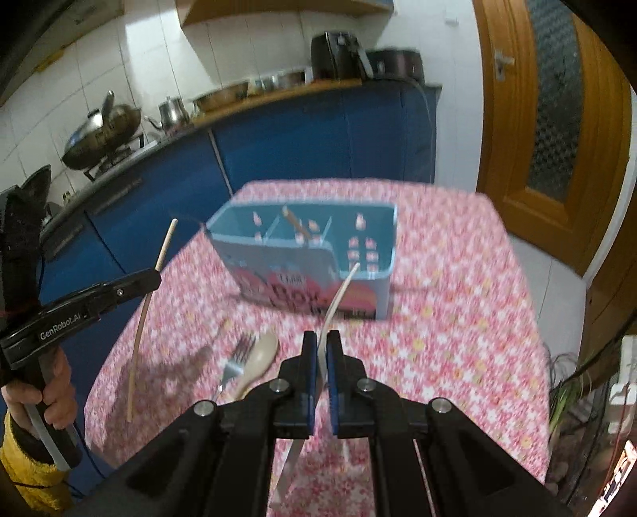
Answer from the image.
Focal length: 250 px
The distance from the camera to pixel <258, 229> exceeds that to pixel <454, 310> by 0.041 m.
Measured from the camera, pixel <322, 350> is 0.124 m away.
In this image, the depth of pixel <493, 220> is roughly 0.344 m.
From the viewpoint, pixel <165, 133> is farther than pixel <466, 359> by approximately 0.523 m.
The straight-line distance between pixel <466, 359> and pixel <157, 308> is 0.419 m.
